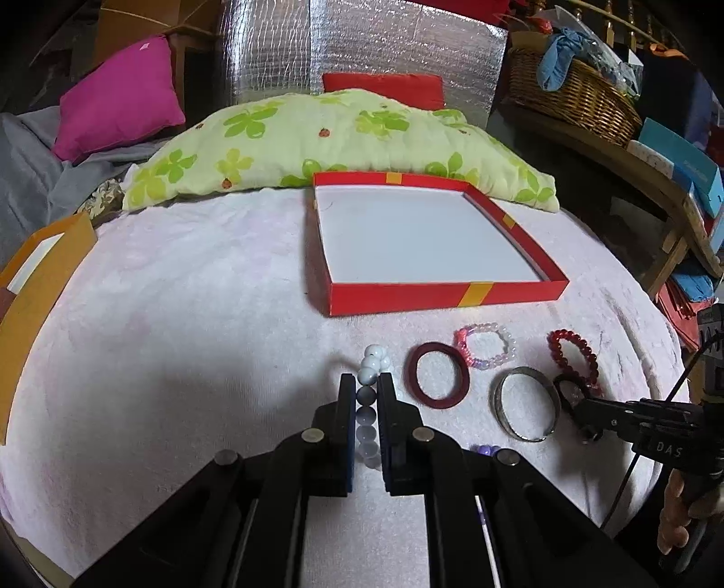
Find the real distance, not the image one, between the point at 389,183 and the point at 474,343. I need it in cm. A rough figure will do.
30
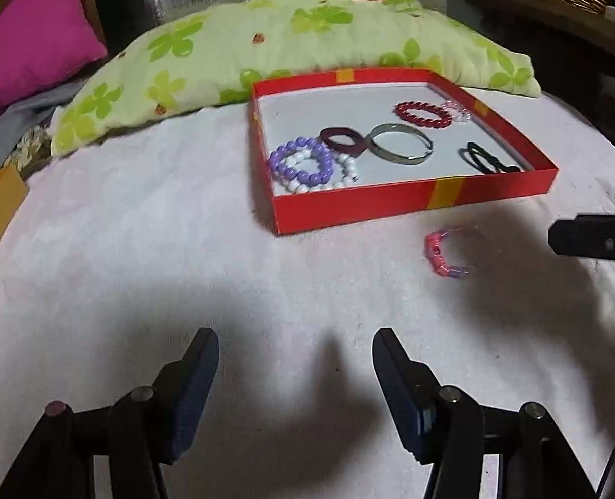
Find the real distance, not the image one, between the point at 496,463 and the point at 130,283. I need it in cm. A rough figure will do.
25
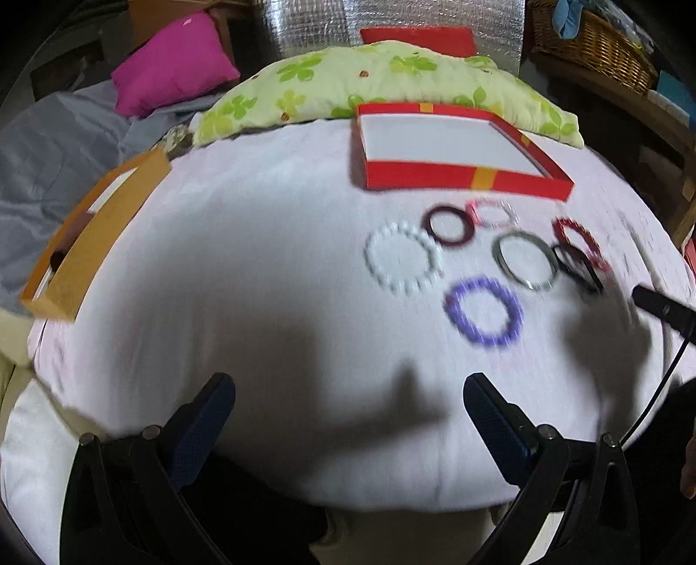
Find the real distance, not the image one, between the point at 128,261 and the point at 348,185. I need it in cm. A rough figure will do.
29
